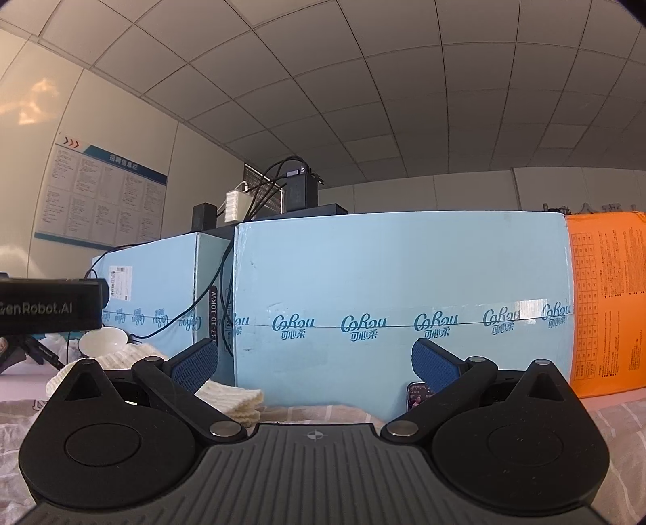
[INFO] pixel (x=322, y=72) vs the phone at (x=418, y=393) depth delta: 1.69 m
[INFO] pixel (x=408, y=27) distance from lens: 1.45 m
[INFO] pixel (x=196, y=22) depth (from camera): 1.37 m
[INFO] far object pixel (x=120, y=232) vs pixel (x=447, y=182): pixel (x=447, y=182)
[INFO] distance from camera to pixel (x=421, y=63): 1.80 m
